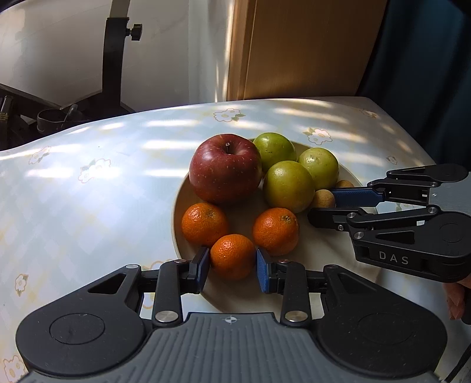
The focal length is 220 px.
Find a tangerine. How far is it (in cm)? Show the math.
Pixel: (275, 230)
Edges: (275, 207), (275, 256)
Span in pixels = 256 - 207 = 49 px
True span ≈ 3.8 cm
Distance from the camera = focal length × true span / span in pixels = 220 × 3.8 / 49 = 17.1 cm
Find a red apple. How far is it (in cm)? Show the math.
Pixel: (226, 164)
Edges: (189, 171), (261, 165)
Span in pixels = √((261 - 189)² + (171 - 165)²) = 72 px
True span ≈ 5.9 cm
Distance from the camera = focal length × true span / span in pixels = 220 × 5.9 / 72 = 18.0 cm
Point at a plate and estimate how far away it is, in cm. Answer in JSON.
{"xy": [319, 247], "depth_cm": 18.9}
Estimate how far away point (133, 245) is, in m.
0.181
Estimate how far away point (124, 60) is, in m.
0.689
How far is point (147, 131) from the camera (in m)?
0.278
